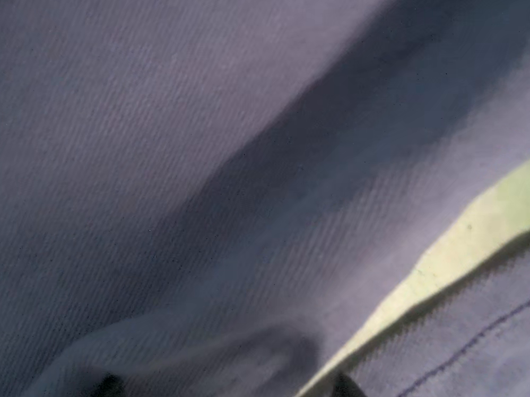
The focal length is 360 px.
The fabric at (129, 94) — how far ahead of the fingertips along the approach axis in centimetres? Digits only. 2.4
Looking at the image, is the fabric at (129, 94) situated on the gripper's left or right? left
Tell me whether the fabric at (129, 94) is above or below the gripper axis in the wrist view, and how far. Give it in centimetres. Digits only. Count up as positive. +6.7
